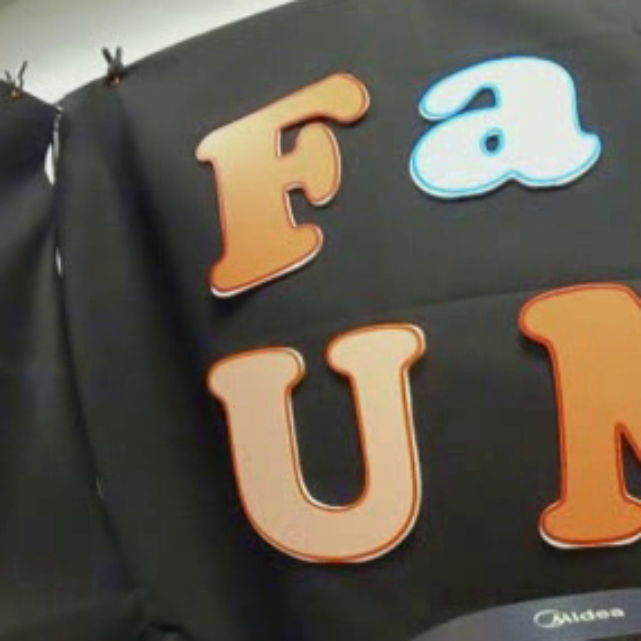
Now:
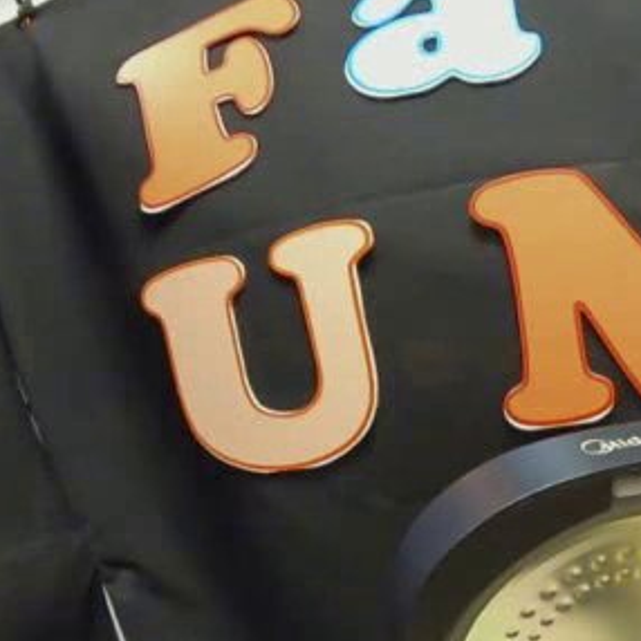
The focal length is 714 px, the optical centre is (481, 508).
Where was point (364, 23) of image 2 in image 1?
[430, 115]
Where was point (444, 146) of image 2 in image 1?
[500, 251]
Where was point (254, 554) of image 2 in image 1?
[296, 633]
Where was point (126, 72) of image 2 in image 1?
[205, 149]
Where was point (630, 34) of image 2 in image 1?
out of view
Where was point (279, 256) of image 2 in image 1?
[335, 354]
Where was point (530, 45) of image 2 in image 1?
[589, 148]
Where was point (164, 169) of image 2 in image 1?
[235, 253]
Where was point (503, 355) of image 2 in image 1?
[543, 470]
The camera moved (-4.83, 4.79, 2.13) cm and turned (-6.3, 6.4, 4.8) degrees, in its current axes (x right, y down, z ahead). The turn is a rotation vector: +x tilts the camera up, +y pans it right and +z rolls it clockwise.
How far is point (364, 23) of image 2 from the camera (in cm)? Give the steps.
Same point in image 1: (430, 115)
Lens distortion: too large to triangulate
Depth by eye ≈ 68.9 cm
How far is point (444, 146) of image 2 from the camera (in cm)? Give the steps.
Same point in image 1: (500, 251)
Lens distortion: too large to triangulate
Depth by eye ≈ 70.9 cm
